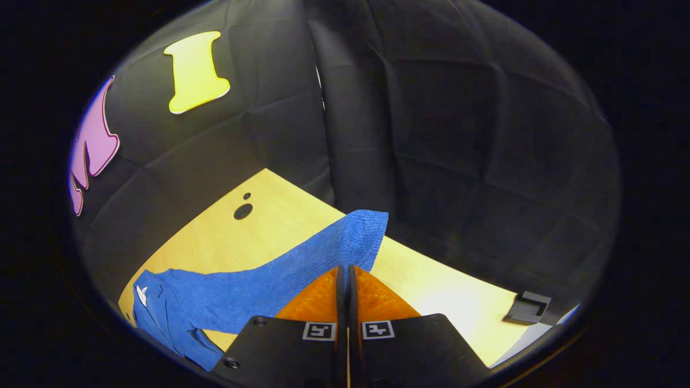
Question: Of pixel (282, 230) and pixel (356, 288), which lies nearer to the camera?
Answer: Pixel (356, 288).

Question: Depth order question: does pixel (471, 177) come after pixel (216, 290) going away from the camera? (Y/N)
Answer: Y.

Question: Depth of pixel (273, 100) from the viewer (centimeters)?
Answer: 47.2 centimeters.

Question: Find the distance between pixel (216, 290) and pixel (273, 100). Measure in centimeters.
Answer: 57.1 centimeters.

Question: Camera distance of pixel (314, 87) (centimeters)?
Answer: 55.2 centimeters.

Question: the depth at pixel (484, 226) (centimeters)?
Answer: 55.1 centimeters.

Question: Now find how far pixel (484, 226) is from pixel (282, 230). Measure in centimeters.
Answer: 68.1 centimeters.

